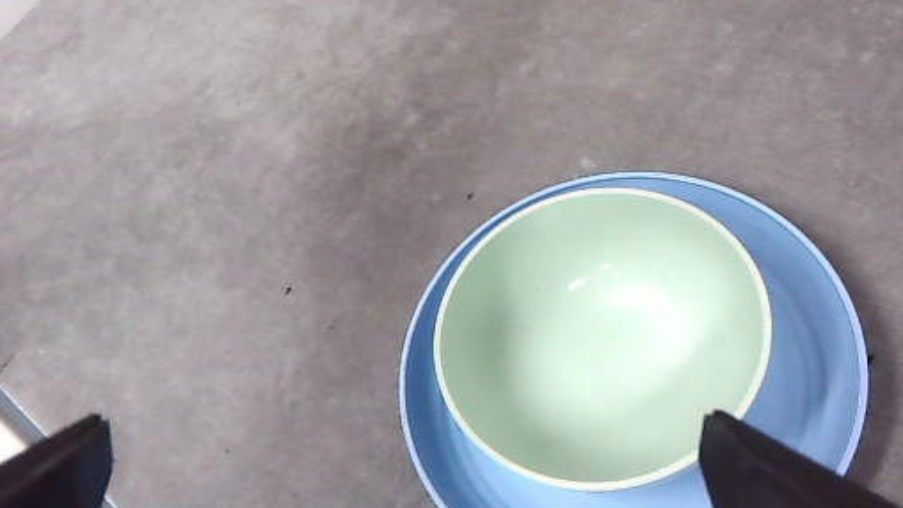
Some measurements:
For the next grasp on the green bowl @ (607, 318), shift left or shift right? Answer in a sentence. Relative to the end effector, the green bowl @ (607, 318) falls on the right.
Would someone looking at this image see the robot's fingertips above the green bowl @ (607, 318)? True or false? False.
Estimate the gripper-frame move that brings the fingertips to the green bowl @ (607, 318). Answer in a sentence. The TCP reaches the green bowl @ (607, 318) after a tool-frame translation of 9.8 cm right, 10.2 cm down and 24.7 cm forward.
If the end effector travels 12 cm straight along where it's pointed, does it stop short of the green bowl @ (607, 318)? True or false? True.
